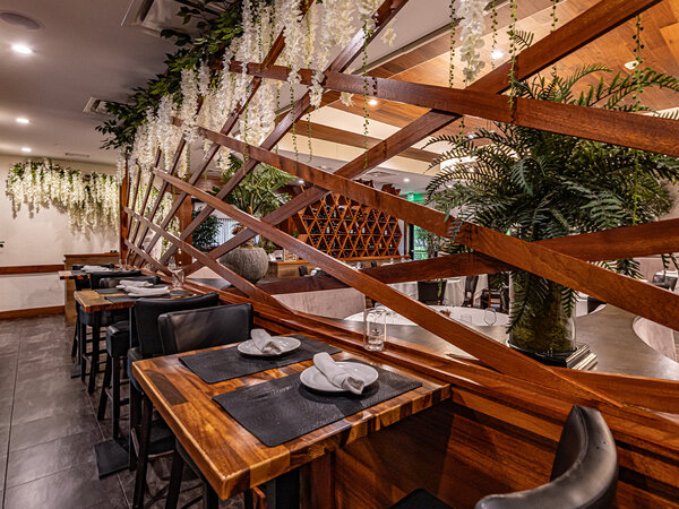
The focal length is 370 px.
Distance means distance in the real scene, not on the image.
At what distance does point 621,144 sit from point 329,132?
5.23 m

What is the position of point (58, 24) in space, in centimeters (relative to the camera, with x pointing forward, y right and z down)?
(295, -206, -170)

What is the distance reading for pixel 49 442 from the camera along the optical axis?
2811 mm

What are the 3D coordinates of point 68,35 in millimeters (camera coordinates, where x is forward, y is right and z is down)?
(3106, -2097, -1713)

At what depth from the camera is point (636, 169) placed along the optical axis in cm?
90

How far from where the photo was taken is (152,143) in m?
4.45

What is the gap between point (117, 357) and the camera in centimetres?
288

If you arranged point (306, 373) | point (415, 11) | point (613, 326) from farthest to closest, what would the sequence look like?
point (415, 11) > point (613, 326) > point (306, 373)

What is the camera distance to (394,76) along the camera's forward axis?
3.77 m

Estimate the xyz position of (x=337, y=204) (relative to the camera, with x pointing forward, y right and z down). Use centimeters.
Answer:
(890, 1, -120)

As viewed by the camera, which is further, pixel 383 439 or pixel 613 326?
pixel 613 326

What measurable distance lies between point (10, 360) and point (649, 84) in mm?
6467

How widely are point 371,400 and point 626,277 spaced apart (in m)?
0.76

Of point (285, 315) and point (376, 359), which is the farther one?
point (285, 315)

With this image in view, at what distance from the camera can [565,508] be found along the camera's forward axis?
0.47 meters

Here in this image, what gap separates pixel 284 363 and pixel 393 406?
1.78ft

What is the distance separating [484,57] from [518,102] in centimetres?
282

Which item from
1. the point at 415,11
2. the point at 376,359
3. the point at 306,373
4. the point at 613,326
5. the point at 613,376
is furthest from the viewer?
the point at 415,11

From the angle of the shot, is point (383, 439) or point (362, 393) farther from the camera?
point (383, 439)

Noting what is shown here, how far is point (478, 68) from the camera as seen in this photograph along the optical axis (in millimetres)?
1233

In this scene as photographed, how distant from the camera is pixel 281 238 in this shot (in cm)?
225

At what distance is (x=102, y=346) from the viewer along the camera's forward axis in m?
5.41

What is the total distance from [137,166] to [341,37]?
482cm
